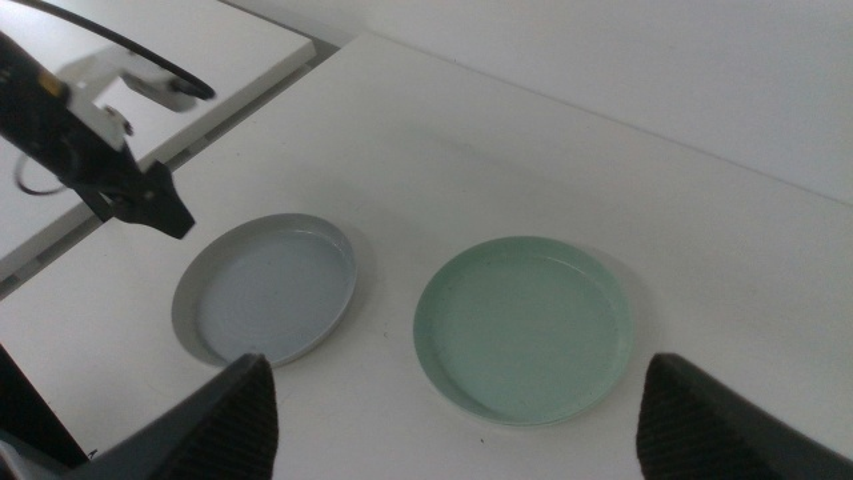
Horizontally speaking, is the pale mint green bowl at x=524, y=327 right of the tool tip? yes
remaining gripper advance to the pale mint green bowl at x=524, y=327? About 36.8 centimeters, forward only.
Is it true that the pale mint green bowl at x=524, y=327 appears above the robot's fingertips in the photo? Yes.
